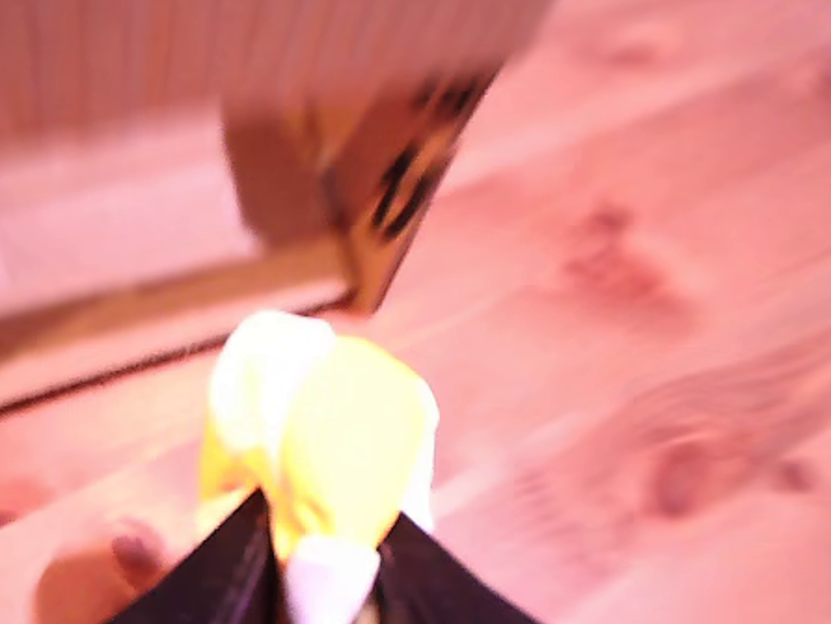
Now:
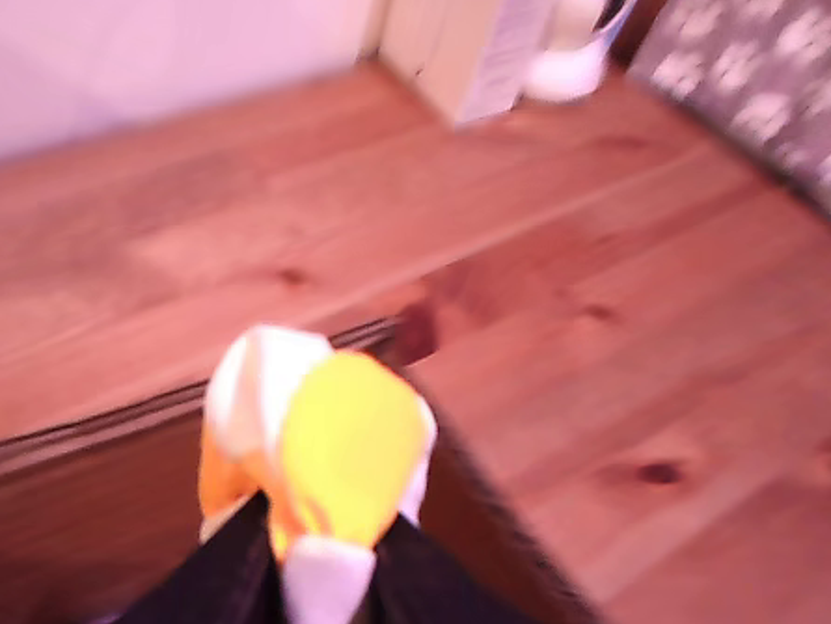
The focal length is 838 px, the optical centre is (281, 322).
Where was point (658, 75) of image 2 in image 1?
out of view
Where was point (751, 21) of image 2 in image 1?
out of view
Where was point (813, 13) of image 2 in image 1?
out of view
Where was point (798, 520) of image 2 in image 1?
[773, 111]
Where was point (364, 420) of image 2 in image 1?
moved
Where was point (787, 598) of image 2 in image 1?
[756, 167]
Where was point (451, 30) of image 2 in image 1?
out of view
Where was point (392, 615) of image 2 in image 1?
on the gripper
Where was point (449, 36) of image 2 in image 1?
out of view
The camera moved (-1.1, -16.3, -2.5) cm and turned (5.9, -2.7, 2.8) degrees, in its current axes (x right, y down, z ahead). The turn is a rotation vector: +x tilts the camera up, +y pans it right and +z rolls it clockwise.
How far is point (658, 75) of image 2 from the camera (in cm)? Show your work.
In image 1: out of view, so can't triangulate
Depth by eye ≈ 64.7 cm
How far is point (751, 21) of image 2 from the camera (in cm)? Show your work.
In image 1: out of view, so can't triangulate
Depth by eye ≈ 59.2 cm
